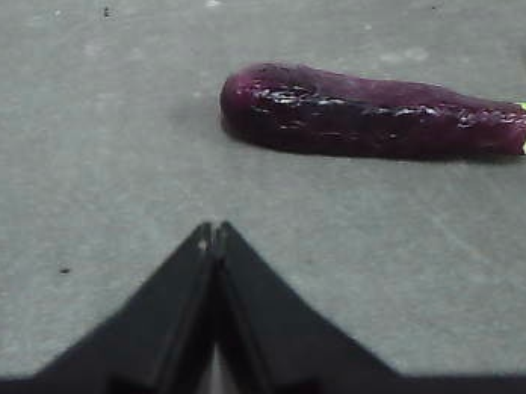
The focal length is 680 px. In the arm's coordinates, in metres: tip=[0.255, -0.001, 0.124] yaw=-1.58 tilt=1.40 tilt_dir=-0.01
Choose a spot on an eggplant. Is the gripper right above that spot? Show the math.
Eggplant: pixel (369, 113)
Spot straight below the gripper: below the picture
Error right in the picture ≈ 0.076 m
Error up in the picture ≈ 0.186 m
Picture right, in the arm's axes = (cos(yaw), sin(yaw)) = (cos(-1.58), sin(-1.58)) = (-0.009, -1.000)
Picture up, in the arm's axes = (-sin(yaw), cos(yaw)) = (1.000, -0.009)
Move = error right × picture right + error up × picture up = 0.076 × (-0.009, -1.000) + 0.186 × (1.000, -0.009) = (0.185, -0.078) m
Target = tip + move = (0.255, -0.001) + (0.185, -0.078) = (0.440, -0.079) m
Distance to move = √(0.185² + (-0.078)²) = 0.201 m
Lined up (within 0.02 m)? 0.201 ≥ 0.02, so no
